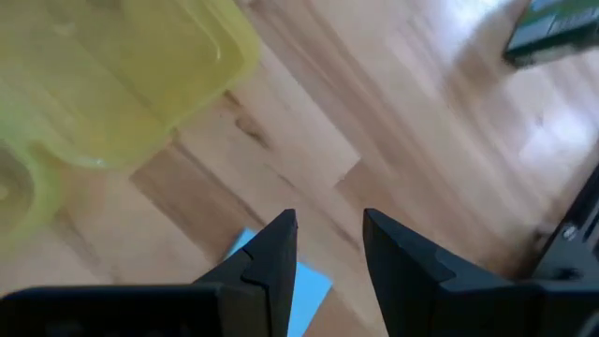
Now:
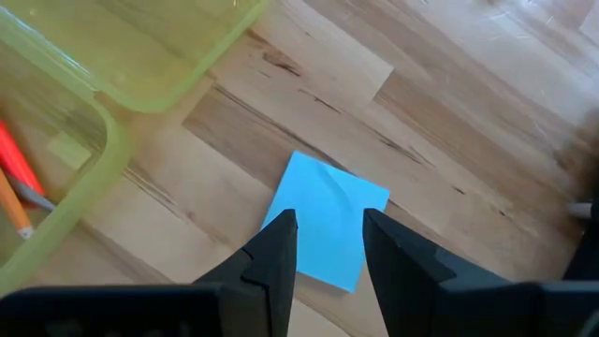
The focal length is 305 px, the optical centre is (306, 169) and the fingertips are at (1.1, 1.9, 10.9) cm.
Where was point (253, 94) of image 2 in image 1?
[215, 158]
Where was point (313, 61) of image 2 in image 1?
[285, 136]
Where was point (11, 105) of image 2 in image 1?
out of view
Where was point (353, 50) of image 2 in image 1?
[327, 132]
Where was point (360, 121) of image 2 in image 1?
[319, 207]
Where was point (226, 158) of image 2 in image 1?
[170, 221]
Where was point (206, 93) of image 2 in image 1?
[163, 148]
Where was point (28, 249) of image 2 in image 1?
out of view
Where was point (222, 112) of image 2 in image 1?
[176, 171]
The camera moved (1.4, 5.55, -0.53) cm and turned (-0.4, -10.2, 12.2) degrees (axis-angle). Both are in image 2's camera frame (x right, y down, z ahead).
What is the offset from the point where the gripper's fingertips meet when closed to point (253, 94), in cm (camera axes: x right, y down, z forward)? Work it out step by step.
In image 1: (215, 158)
Lens distortion: small
Without the rotation = (215, 158) rotated by (0.4, 10.2, -12.2) degrees = (271, 169)
Parallax in y = 169 - 94 = 75 px
Pixels from centre = 169 - 169 = 0 px
Depth = (focal length × move down - pixels from centre × move ahead) / parallax = (305 × 5.55 - 0 × (-0.53)) / 75 = (1692.75 - 0) / 75 = 1692.75 / 75 = 22.6 cm
Right of the camera = (x - centre x) × depth / focal length = (253 - 306) × 22.6 / 305 = -3.9 cm
Down from the camera = (y - centre y) × depth / focal length = (94 - 169) × 22.6 / 305 = -5.6 cm
From the fingertips = (right, down, depth) - fingertips = (-3.9, -5.6, 22.6) - (1.1, 1.9, 10.9) = (-5.0, -7.5, 11.7) cm
Between the fingers? no
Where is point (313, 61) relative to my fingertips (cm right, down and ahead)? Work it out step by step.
In image 1: (285, 136)
Lens distortion: small
Without the rotation = (285, 136) rotated by (0.4, 10.2, -12.2) degrees = (332, 133)
Parallax in y = 133 - 61 = 72 px
Pixels from centre = 133 - 169 = -36 px
Depth = (focal length × move down - pixels from centre × move ahead) / parallax = (305 × 5.55 - (-36) × (-0.53)) / 72 = (1692.75 - 19.08) / 72 = 1673.67 / 72 = 23.2 cm
Right of the camera = (x - centre x) × depth / focal length = (313 - 306) × 23.2 / 305 = 0.5 cm
Down from the camera = (y - centre y) × depth / focal length = (61 - 169) × 23.2 / 305 = -8.2 cm
From the fingertips = (right, down, depth) - fingertips = (0.5, -8.2, 23.2) - (1.1, 1.9, 10.9) = (-0.6, -10.1, 12.3) cm
Between the fingers? no
